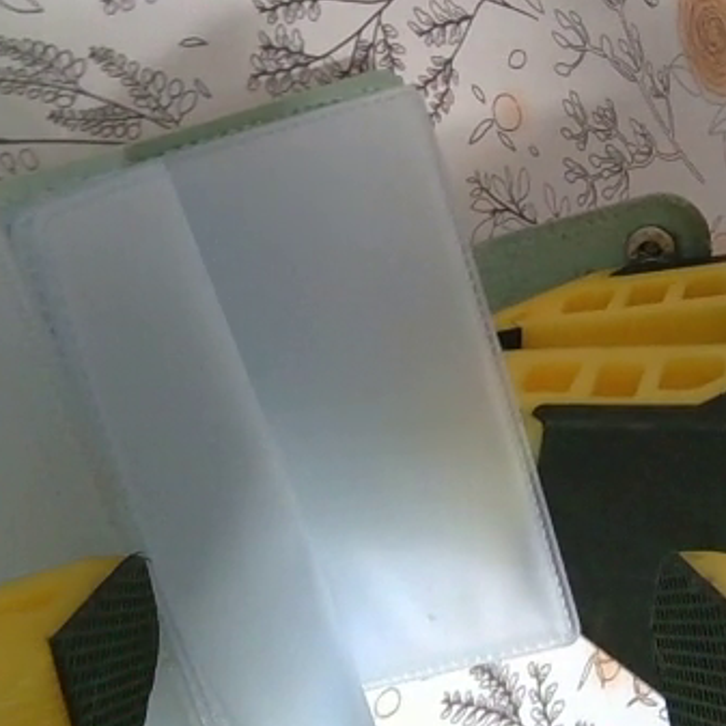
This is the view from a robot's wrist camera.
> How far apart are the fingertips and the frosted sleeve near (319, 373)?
3.4 cm from the fingertips.
